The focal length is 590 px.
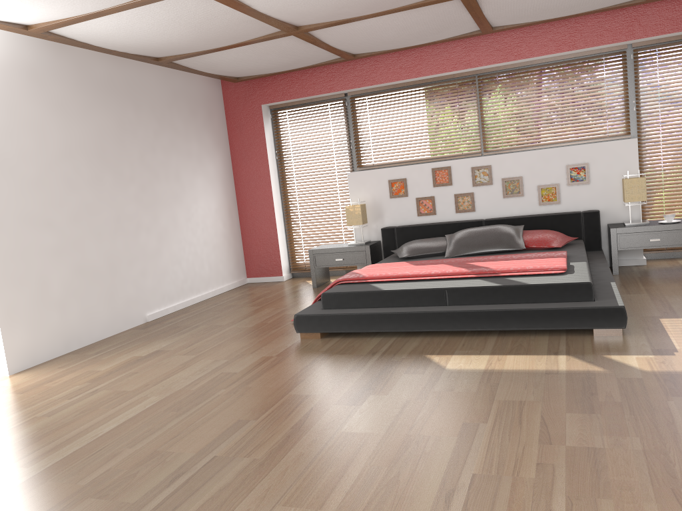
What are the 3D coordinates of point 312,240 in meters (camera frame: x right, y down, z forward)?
(-0.34, -0.18, 7.12)

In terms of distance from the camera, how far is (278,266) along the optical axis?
23.4 feet

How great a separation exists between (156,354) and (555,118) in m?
4.41

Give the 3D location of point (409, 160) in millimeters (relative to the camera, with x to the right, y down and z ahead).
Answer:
(759, -1063, 6570)

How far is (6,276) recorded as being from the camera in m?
4.23

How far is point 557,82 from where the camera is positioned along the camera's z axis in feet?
19.4

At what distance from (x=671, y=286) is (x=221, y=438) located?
375cm

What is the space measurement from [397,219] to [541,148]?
1.65 meters

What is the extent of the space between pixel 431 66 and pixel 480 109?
689 millimetres

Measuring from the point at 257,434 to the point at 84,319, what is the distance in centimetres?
280

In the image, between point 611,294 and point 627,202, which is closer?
point 611,294

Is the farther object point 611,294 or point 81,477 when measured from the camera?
point 611,294

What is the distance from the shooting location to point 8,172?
14.1ft

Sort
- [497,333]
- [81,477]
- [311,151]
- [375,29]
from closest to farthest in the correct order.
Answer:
[81,477] → [497,333] → [375,29] → [311,151]

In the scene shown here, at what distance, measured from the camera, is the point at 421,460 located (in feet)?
7.47

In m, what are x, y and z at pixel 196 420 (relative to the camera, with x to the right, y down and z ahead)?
(-0.72, 0.82, 2.95)

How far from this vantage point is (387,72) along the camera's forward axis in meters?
6.33

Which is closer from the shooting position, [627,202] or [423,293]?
[423,293]

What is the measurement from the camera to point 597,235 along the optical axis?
18.3 feet

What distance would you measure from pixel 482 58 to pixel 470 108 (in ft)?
1.72

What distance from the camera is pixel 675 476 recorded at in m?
1.97

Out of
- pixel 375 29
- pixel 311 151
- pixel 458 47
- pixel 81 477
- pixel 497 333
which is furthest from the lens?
pixel 311 151

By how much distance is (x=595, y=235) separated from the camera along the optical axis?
5.57 m
